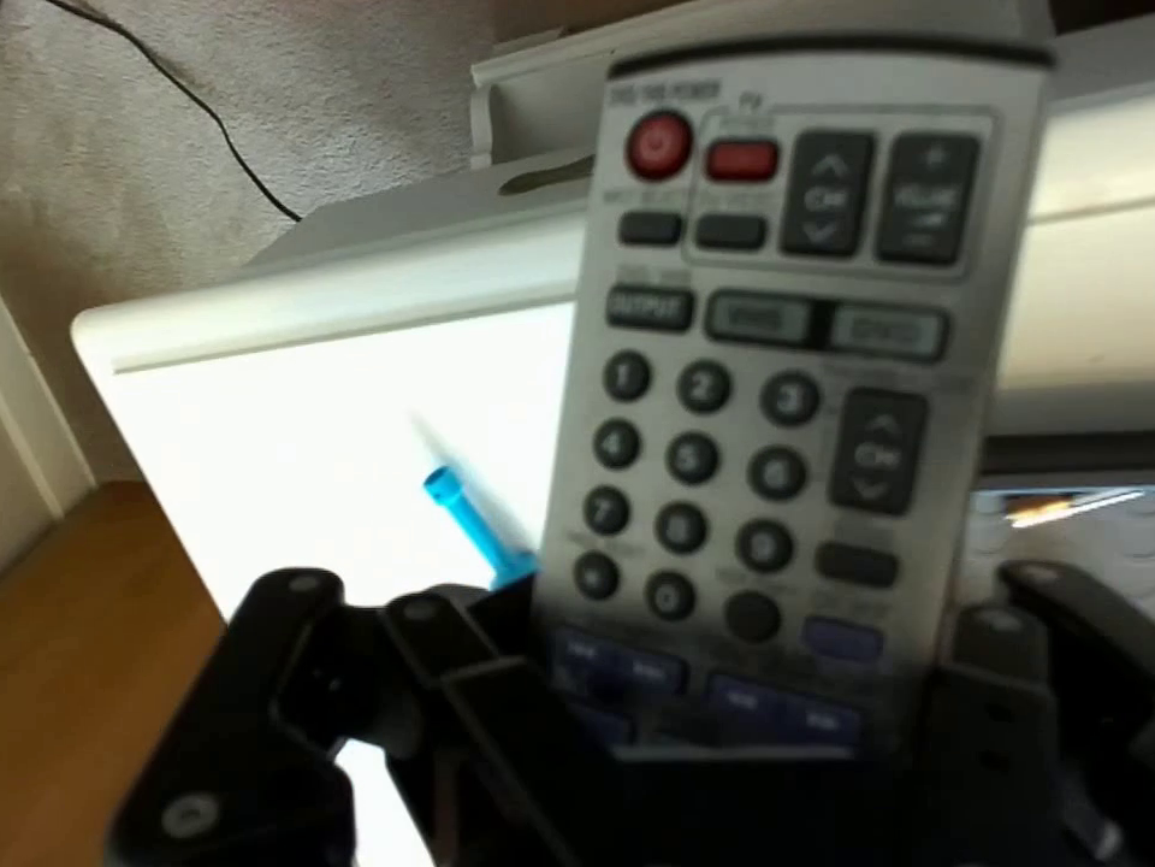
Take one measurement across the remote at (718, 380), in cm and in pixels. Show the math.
True size ≈ 4.8 cm
Edges: (569, 358), (983, 419)
Apparent size = √((983 - 569)² + (419 - 358)²) = 418 px
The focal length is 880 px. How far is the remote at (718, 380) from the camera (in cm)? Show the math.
Depth = focal length × true size / apparent size = 880 × 4.8 / 418 = 10.1 cm
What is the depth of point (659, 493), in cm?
11.1
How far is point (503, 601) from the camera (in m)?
0.127
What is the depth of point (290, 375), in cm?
32.6
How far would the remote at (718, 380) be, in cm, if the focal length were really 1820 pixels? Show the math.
Depth = focal length × true size / apparent size = 1820 × 4.8 / 418 = 20.9 cm
